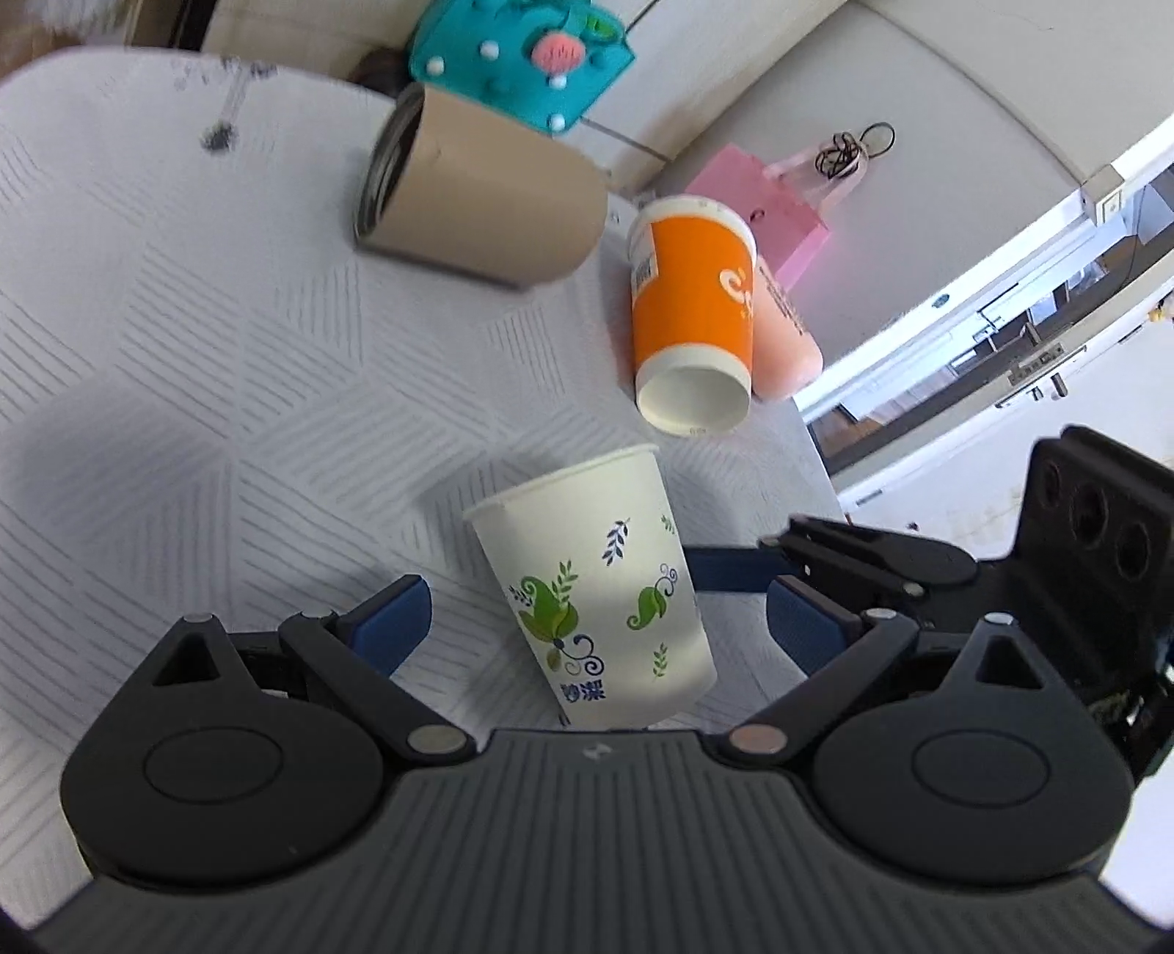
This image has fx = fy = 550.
(1) 0.028m: is the orange cup at column 690, row 249 wider than that?
Solution: Yes
(2) Say the depth of the pink bottle.
Solution: Approximately 0.355m
(3) How far away from the viewer does the orange cup at column 690, row 249 sit?
Solution: Approximately 0.287m
